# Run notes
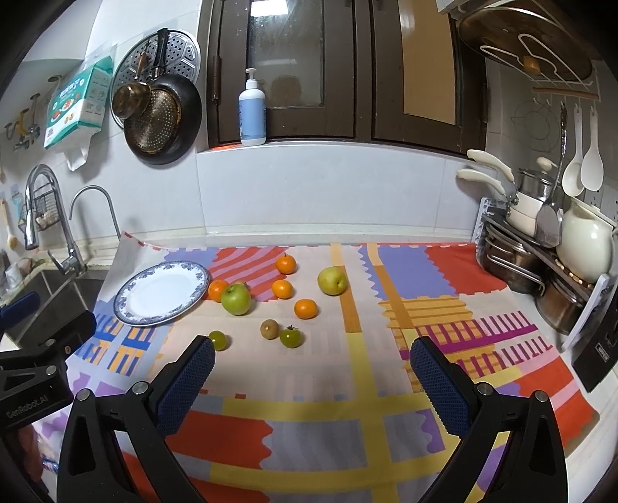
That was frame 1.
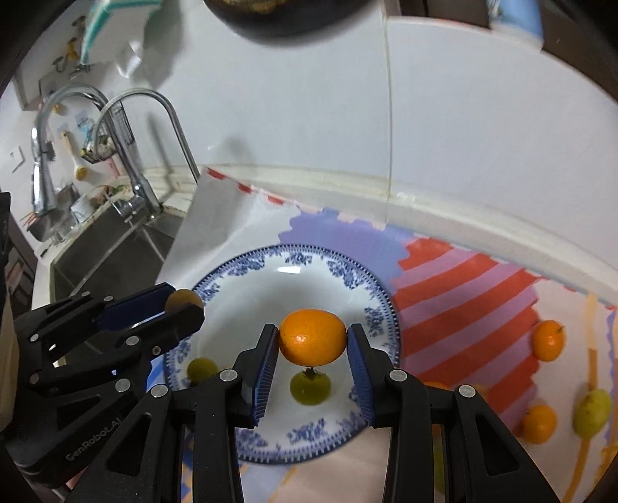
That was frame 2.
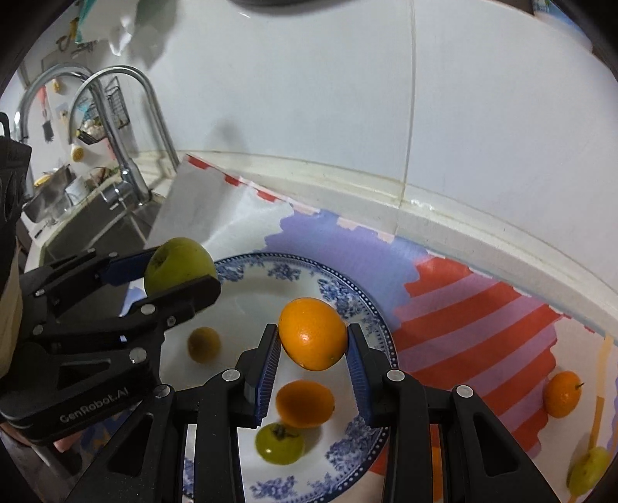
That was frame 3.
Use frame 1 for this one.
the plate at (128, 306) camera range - 0.36 m
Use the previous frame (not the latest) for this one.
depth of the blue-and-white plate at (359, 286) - 0.22 m
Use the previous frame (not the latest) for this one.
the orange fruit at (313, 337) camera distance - 0.11 m
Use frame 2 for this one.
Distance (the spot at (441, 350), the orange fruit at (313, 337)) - 0.13 m
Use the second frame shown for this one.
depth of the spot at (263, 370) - 0.08 m
